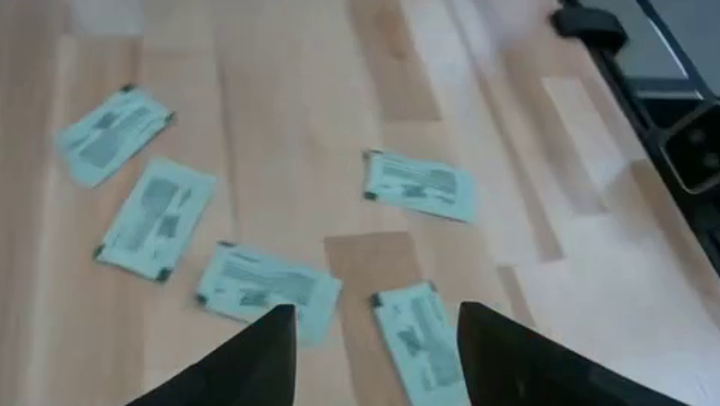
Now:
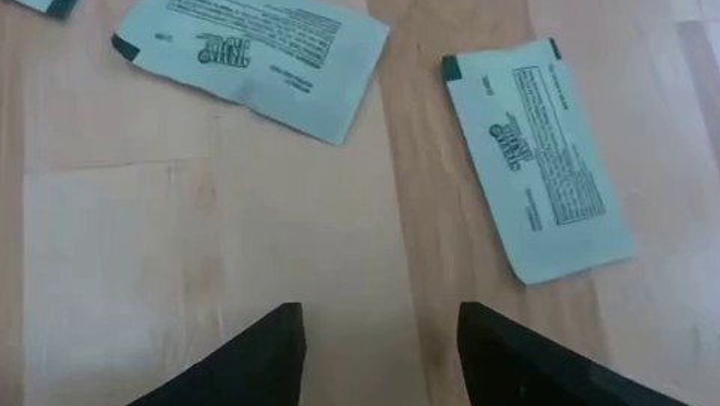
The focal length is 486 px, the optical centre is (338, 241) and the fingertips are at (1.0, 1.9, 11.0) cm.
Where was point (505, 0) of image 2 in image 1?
[404, 260]
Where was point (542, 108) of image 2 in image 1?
[426, 320]
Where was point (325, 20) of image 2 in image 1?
[307, 278]
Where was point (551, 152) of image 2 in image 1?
[432, 345]
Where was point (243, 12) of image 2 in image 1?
[262, 276]
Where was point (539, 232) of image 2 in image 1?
[429, 391]
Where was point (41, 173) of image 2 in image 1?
[153, 366]
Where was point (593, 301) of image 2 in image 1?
out of view
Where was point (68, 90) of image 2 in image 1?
[167, 320]
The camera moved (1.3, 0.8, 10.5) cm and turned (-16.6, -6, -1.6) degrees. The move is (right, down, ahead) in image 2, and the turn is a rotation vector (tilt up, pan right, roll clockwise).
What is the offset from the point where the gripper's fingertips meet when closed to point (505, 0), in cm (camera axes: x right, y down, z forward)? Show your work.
Match in image 1: (404, 260)
Lens distortion: small
Corrected for the turn = (404, 260) rotated by (16.6, 6, 1.6) degrees = (462, 118)
Disparity in y = 118 - 0 = 118 px
Pixels from centre = 118 - 241 = -123 px
Depth = (focal length * move down - pixels from centre * move ahead) / disparity = (486 * 0.8 - (-123) * 10.5) / 118 = (388.8 - (-1291.5)) / 118 = 1680.3 / 118 = 14.2 cm
Right of the camera = (x - centre x) * depth / focal length = (505 - 338) * 14.2 / 486 = 4.9 cm
Down from the camera = (y - centre y) * depth / focal length = (0 - 241) * 14.2 / 486 = -7.0 cm
From the fingertips = (right, down, depth) - fingertips = (4.9, -7.0, 14.2) - (1.0, 1.9, 11.0) = (3.9, -8.9, 3.2) cm
Between the fingers? no
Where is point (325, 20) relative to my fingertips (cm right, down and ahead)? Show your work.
Match in image 1: (307, 278)
Lens distortion: small
Corrected for the turn = (307, 278) rotated by (16.6, 6, 1.6) degrees = (359, 135)
Disparity in y = 135 - 20 = 115 px
Pixels from centre = 135 - 241 = -106 px
Depth = (focal length * move down - pixels from centre * move ahead) / disparity = (486 * 0.8 - (-106) * 10.5) / 115 = (388.8 - (-1113)) / 115 = 1501.8 / 115 = 13.1 cm
Right of the camera = (x - centre x) * depth / focal length = (325 - 338) * 13.1 / 486 = -0.4 cm
Down from the camera = (y - centre y) * depth / focal length = (20 - 241) * 13.1 / 486 = -6.0 cm
From the fingertips = (right, down, depth) - fingertips = (-0.4, -6.0, 13.1) - (1.0, 1.9, 11.0) = (-1.4, -7.9, 2.1) cm
Between the fingers? no
